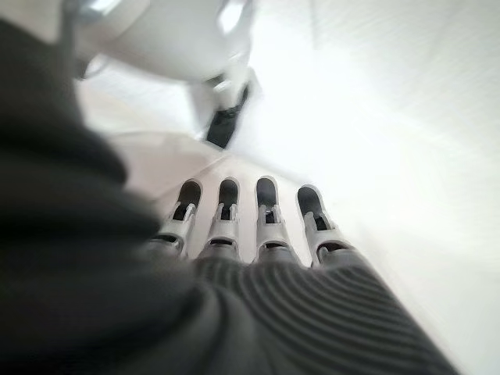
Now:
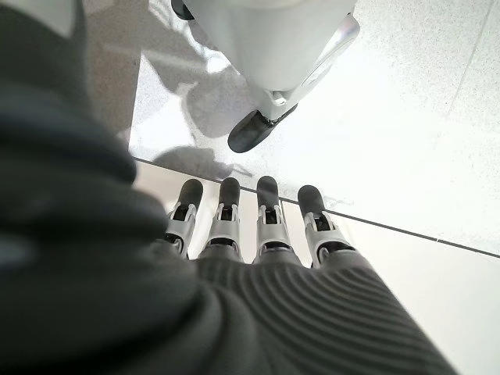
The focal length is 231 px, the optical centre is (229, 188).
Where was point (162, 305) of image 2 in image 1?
on the gripper
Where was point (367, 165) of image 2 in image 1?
[317, 154]
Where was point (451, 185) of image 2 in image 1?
[389, 189]
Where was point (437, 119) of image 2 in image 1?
[387, 122]
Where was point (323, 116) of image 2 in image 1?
[285, 97]
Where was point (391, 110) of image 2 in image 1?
[346, 105]
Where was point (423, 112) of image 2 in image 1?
[375, 113]
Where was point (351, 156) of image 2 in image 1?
[304, 142]
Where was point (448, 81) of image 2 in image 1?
[403, 88]
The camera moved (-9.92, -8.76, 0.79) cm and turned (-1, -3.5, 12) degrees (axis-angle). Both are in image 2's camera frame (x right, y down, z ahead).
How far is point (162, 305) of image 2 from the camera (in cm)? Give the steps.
Match in image 1: it moves with the camera, so can't triangulate
Estimated depth: about 5.2 cm
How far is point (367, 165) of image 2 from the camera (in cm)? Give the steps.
Match in image 1: (317, 154)
Lens distortion: small
With the camera's turn undone = (317, 154) rotated by (1, 3.5, -12) degrees = (324, 129)
Shift in x = 324 - 367 = -43 px
Pixels from centre = 324 - 229 = 95 px
Depth = (focal length * move right - pixels from centre * move ahead) / shift = (231 * (-9.92) - 95 * 0.79) / (-43) = (-2291.52 - 75.05) / (-43) = -2366.57 / (-43) = 55.0 cm
